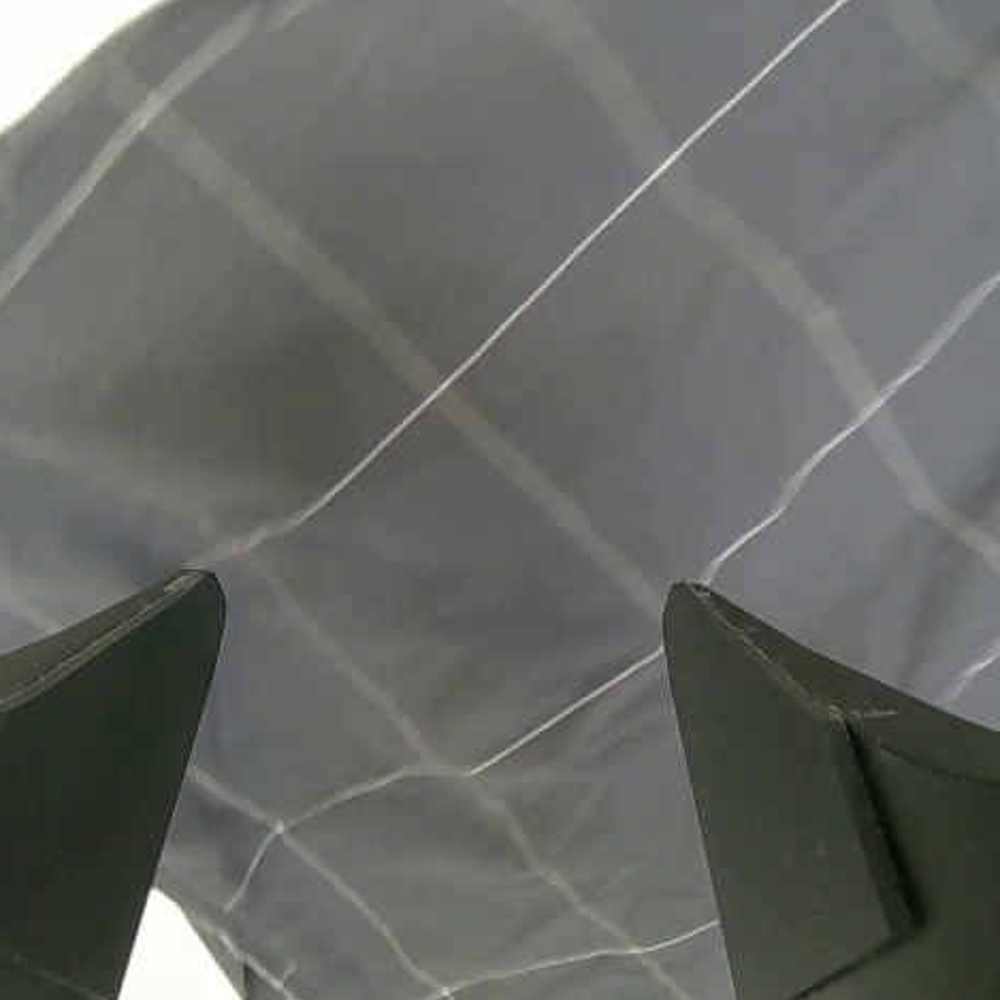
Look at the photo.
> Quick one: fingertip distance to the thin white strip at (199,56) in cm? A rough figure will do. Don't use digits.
eighteen centimetres
